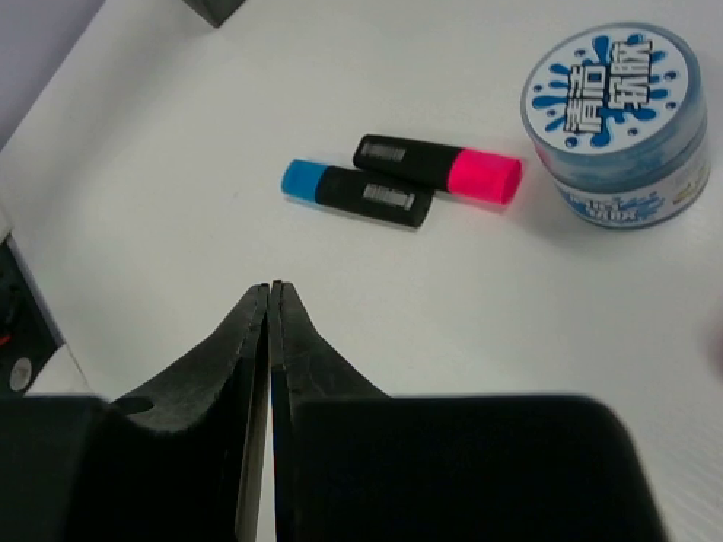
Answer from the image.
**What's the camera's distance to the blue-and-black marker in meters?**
Approx. 0.348 m.

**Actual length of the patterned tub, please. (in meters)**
Approx. 0.089 m.

